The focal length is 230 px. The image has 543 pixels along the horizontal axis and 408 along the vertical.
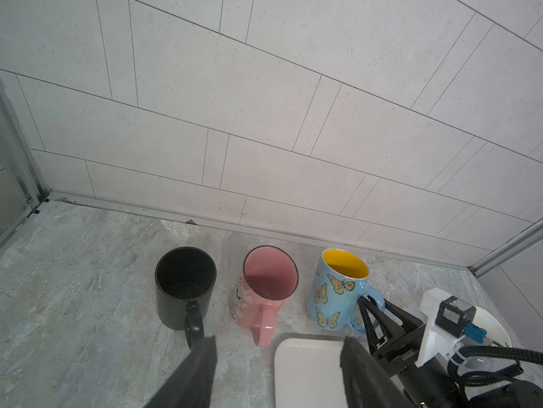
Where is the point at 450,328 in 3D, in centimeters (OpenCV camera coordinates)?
(20.7, 13.5, 24.9)

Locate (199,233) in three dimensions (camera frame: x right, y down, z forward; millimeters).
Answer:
(-153, 60, 489)

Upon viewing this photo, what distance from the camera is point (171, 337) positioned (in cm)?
34.1

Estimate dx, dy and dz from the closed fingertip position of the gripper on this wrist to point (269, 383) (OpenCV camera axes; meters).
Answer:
(-0.005, 0.201, 0.243)

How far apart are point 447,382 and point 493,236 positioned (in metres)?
0.591

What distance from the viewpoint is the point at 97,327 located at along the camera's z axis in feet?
1.061

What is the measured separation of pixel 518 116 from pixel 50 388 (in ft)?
2.705

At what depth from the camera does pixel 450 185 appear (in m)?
0.521

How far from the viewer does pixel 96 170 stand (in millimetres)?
457

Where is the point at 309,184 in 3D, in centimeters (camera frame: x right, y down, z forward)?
(8.5, -3.8, 50.4)

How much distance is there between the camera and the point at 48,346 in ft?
0.967

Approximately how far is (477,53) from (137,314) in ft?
2.118

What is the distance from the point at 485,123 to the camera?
16.84 inches

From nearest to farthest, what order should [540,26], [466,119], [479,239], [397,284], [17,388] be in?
[17,388] → [540,26] → [466,119] → [397,284] → [479,239]

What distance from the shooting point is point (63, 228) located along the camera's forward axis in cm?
41.1

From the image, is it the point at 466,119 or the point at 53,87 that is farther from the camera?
the point at 466,119

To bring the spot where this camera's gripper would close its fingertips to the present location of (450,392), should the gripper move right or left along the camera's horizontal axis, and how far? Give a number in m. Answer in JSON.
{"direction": "right", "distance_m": 0.217}

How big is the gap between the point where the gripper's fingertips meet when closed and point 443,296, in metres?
0.275

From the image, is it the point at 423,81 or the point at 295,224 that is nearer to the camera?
the point at 423,81

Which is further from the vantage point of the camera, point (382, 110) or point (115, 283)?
point (382, 110)

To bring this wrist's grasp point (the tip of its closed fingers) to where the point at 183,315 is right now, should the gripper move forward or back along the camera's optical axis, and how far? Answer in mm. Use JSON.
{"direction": "forward", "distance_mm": 223}

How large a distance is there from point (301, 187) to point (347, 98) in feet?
0.616

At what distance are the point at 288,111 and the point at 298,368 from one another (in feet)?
1.323

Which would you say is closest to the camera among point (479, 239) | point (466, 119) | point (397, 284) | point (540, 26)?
point (540, 26)

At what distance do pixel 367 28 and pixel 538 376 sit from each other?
0.797m

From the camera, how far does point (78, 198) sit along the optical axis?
479 millimetres

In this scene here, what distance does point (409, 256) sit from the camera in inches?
27.16
